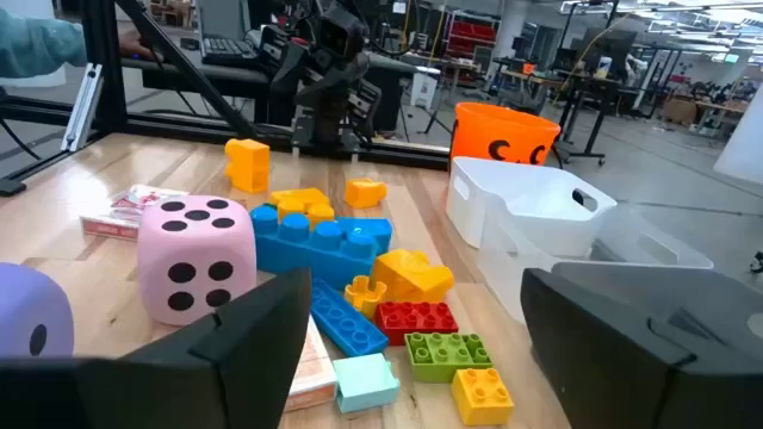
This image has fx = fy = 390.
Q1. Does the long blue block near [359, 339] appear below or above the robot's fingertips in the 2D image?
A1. below

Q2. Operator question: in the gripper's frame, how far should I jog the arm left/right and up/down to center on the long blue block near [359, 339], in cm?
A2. left by 2.9 / down by 14.1

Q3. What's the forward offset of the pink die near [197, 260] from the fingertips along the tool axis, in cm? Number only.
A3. 15.0

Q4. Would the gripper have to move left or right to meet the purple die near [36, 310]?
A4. left

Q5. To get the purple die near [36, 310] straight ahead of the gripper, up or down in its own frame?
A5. down

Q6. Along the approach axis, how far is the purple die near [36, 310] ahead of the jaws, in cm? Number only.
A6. 7.6

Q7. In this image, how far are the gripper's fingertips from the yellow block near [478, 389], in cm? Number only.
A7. 19.3

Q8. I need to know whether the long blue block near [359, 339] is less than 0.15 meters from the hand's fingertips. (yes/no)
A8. no

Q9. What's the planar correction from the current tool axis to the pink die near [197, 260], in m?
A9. left by 0.142 / down by 0.070

